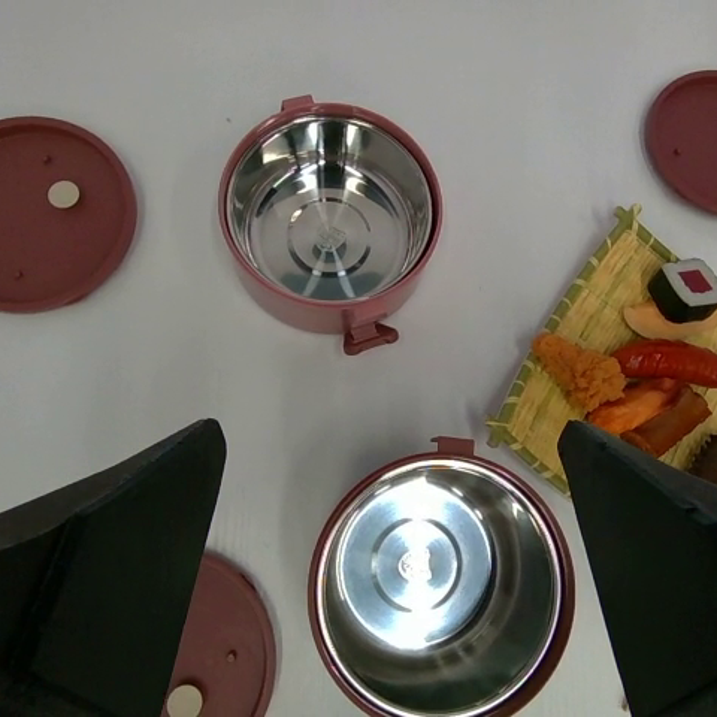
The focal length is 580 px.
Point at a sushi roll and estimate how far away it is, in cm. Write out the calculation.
Location: (686, 290)
Edge pixels: (663, 264), (707, 317)
Size in pixels = sqrt((707 - 663)^2 + (317 - 264)^2) = 69 px
Physical size: about 5.1 cm
Distance from the camera = focal length * physical size / size in pixels = 580 * 5.1 / 69 = 42.9 cm
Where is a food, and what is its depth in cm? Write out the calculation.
Location: (586, 374)
Edge pixels: (554, 334), (611, 400)
Size in pixels = sqrt((611 - 554)^2 + (400 - 334)^2) = 87 px
Physical size: about 6.0 cm
Distance from the camera = focal length * physical size / size in pixels = 580 * 6.0 / 87 = 40.0 cm
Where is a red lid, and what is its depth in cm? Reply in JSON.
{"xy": [29, 197], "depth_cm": 41.0}
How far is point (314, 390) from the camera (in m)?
0.412
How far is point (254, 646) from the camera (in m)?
0.367
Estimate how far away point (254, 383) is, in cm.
40.8
